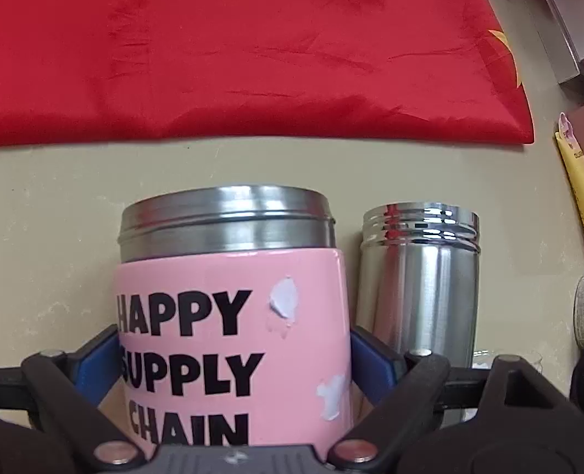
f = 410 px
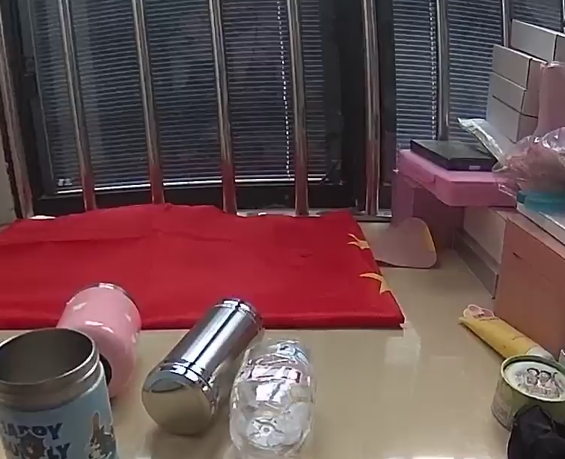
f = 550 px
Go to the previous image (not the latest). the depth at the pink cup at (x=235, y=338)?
The pink cup at (x=235, y=338) sits about 10.0cm away.

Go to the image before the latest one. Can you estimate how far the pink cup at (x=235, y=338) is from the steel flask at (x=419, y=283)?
Just about 10.8cm.

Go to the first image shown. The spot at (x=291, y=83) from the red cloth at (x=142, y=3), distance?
Close to 9.1cm.

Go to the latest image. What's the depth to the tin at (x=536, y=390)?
That's 44.8cm.

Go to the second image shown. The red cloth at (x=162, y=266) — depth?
I'd say 75.0cm.

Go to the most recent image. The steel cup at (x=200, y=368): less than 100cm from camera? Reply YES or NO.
YES

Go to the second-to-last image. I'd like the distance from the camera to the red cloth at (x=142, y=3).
Approximately 17.2cm.

